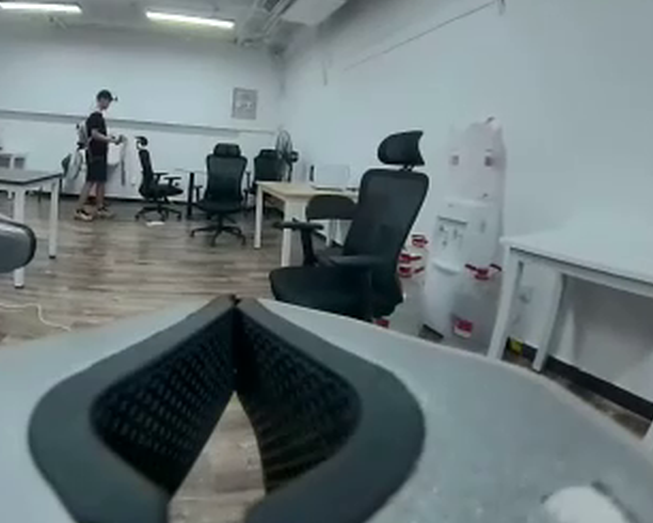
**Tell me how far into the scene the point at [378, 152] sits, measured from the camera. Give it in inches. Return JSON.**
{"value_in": 67.9}

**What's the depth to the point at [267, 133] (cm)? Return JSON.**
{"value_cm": 511.1}

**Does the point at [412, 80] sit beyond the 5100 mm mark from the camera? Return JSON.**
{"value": false}

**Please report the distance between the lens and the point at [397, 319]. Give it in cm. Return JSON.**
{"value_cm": 178.2}

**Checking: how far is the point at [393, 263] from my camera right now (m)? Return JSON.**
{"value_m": 1.500}

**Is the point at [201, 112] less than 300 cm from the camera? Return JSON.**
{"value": false}

